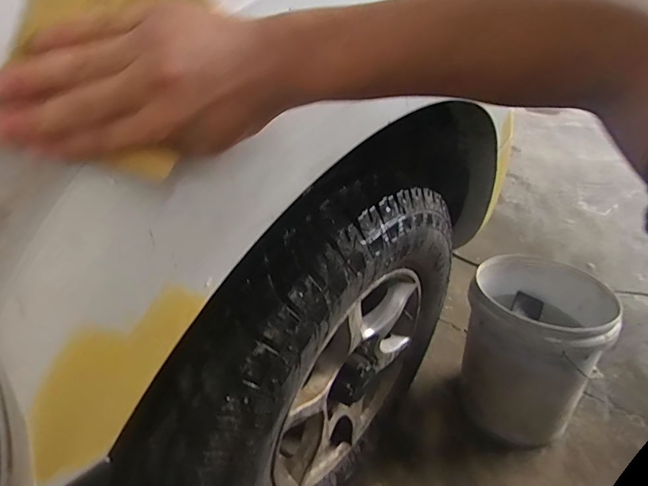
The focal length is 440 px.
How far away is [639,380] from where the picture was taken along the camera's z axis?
1.309m

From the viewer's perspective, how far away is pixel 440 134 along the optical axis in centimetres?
82.3

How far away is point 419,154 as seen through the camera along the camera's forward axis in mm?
879

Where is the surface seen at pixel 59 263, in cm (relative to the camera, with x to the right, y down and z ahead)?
(-17.8, 1.4, 29.5)

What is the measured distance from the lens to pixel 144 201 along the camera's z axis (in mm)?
298

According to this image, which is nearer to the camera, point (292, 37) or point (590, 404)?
point (292, 37)

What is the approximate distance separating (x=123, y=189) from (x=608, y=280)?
77.50 inches

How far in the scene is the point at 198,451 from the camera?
1.615 ft

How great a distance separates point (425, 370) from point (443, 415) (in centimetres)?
20.5

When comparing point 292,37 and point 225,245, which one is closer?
point 292,37

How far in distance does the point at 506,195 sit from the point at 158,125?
252.4 cm

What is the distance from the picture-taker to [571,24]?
0.267 metres

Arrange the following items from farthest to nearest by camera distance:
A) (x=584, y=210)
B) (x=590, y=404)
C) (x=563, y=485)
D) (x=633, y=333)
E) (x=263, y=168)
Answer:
(x=584, y=210), (x=633, y=333), (x=590, y=404), (x=563, y=485), (x=263, y=168)

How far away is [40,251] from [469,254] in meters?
1.798

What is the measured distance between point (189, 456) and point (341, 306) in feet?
0.805

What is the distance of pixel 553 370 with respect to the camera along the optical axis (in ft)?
3.083

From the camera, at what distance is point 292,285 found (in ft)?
1.674

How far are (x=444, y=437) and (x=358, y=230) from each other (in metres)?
0.803

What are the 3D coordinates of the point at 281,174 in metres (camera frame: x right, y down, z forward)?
(-0.035, -0.056, 0.357)

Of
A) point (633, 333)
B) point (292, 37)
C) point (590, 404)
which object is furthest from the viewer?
point (633, 333)

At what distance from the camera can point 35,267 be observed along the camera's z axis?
11.48 inches

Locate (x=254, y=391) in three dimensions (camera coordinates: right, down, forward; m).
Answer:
(-0.078, 0.168, 0.495)
